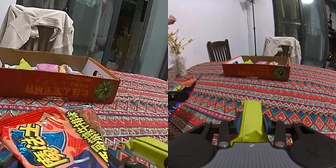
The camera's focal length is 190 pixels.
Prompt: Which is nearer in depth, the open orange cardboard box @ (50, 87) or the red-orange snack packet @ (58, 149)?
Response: The red-orange snack packet

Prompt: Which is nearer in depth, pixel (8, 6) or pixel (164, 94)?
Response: Pixel (164, 94)

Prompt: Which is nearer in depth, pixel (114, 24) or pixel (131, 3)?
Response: Pixel (114, 24)

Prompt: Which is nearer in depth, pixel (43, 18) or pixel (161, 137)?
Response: Pixel (161, 137)

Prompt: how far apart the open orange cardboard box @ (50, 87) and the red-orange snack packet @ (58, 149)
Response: 31.1 centimeters

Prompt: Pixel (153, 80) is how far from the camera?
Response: 91.9 centimeters

